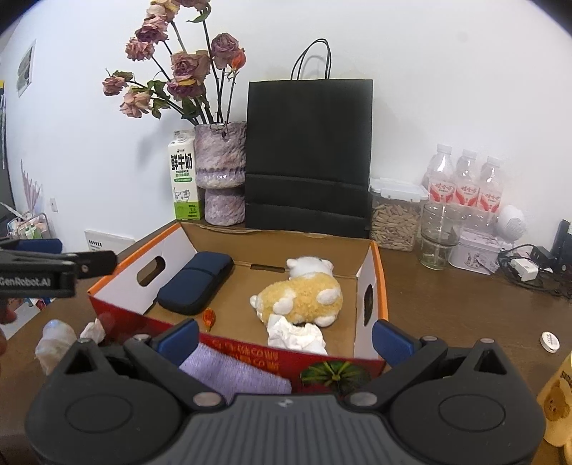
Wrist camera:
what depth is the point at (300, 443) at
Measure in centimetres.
Approx. 4.2 centimeters

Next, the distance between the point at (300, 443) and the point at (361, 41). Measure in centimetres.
Approx. 64.9 centimeters

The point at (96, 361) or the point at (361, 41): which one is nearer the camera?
The point at (96, 361)

